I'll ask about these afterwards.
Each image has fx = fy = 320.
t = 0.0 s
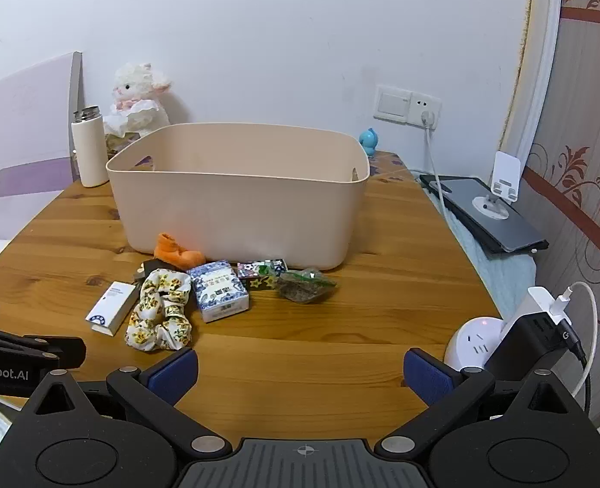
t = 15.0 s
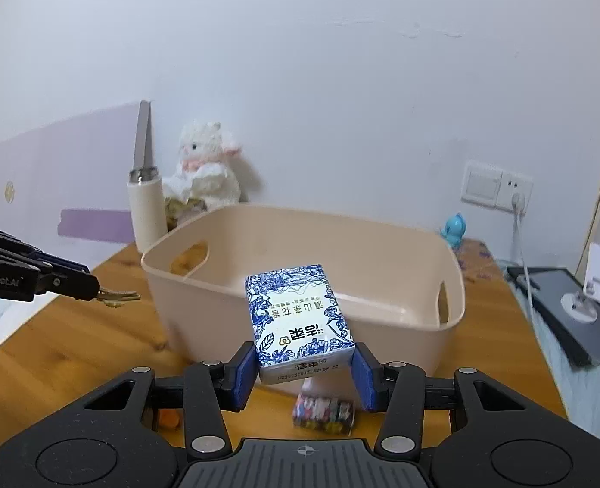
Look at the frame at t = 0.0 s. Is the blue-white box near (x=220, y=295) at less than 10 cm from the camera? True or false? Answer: False.
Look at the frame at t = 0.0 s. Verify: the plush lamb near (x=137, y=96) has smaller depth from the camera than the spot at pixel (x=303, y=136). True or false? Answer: False.
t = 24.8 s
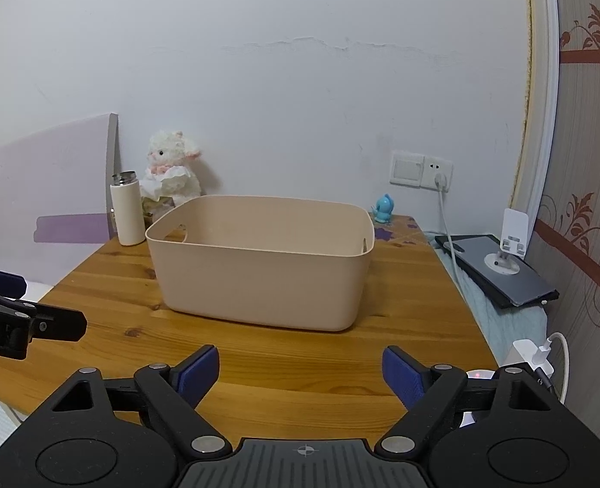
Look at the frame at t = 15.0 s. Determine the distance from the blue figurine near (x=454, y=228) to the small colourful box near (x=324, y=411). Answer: 49.8 cm.
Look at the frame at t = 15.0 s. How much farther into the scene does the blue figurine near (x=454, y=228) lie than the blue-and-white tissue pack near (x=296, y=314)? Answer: 46.0 cm.
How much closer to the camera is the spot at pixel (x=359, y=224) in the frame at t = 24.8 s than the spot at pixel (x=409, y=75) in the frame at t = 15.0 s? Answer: 8.0 cm.
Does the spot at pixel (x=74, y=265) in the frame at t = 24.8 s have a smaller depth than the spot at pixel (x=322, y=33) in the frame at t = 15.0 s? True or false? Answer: False.
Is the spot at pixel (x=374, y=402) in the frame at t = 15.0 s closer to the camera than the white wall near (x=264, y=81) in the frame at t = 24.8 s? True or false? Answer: True.
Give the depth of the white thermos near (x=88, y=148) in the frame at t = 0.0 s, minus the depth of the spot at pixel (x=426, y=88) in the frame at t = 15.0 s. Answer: -9.9 cm.
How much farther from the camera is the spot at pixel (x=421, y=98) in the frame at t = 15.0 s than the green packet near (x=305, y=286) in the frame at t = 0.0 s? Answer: 30.0 cm.
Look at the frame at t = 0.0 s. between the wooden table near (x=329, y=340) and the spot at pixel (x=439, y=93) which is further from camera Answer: The spot at pixel (x=439, y=93).
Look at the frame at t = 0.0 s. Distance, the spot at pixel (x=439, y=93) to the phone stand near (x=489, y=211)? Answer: 33.0 cm.
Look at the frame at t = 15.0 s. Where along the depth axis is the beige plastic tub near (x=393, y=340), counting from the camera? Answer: 21.0 cm.
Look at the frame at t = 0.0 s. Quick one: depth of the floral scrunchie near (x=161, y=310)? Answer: 26.4 cm.
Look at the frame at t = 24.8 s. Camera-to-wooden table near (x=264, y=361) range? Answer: 35.5 cm.
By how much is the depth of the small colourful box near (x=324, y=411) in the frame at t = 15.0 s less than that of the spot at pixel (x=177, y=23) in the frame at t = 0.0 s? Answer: 36.1 cm.
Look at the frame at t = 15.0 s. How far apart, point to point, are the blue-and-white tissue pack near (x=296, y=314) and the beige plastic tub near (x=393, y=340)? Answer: 10.0 cm.
